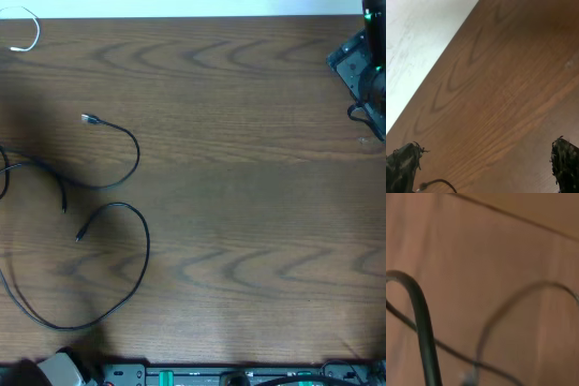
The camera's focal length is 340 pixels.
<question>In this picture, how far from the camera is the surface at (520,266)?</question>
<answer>Around 51.5cm.</answer>
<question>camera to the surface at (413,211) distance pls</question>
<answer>I'd say 47.4cm.</answer>
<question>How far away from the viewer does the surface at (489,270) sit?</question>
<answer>It's 49.4cm away.</answer>
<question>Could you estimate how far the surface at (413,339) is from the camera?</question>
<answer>42.4cm, roughly.</answer>
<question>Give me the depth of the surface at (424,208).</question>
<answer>About 48.2cm from the camera.</answer>
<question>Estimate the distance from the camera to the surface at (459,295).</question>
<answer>About 46.5cm from the camera.</answer>
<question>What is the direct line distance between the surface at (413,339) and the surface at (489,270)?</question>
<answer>The distance is about 14.8cm.</answer>
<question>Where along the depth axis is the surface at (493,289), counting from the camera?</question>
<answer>I'd estimate 48.7cm.</answer>
